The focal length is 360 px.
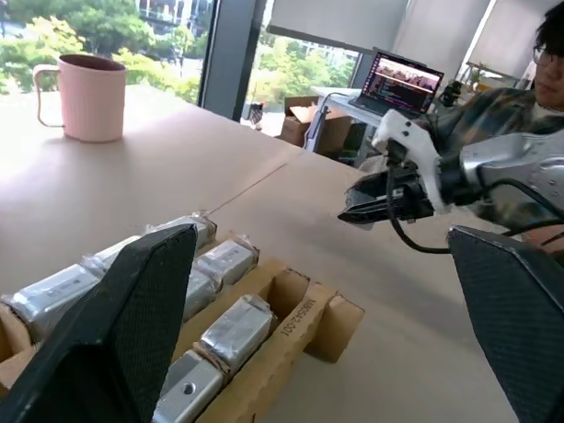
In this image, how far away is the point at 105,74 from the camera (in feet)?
1.465

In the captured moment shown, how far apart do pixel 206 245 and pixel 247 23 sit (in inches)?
43.83

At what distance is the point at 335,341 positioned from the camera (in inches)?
10.22

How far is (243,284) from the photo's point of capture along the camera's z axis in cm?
25.7

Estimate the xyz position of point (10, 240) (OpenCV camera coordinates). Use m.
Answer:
(-0.224, 0.024, 0.297)

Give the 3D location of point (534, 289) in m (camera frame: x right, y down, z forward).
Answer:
(0.048, 0.015, 0.067)

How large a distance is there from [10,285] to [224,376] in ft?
0.607

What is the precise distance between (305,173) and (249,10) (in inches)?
33.74

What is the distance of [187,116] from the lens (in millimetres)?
679

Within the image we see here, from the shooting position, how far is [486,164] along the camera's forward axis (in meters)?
0.322

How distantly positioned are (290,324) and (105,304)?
186mm

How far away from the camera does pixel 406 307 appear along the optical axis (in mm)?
338

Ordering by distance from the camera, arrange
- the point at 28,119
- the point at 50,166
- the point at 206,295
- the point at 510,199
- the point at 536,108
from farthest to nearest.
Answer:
1. the point at 536,108
2. the point at 28,119
3. the point at 50,166
4. the point at 510,199
5. the point at 206,295

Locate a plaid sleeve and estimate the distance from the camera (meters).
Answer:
[479, 118], 0.974 meters

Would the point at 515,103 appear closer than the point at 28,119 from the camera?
No

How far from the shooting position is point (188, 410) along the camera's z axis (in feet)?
0.521

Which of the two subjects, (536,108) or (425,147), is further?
(536,108)

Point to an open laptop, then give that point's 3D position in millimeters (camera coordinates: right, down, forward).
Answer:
[401, 81], at (462, -504, 1378)

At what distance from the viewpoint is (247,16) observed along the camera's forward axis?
46.33 inches
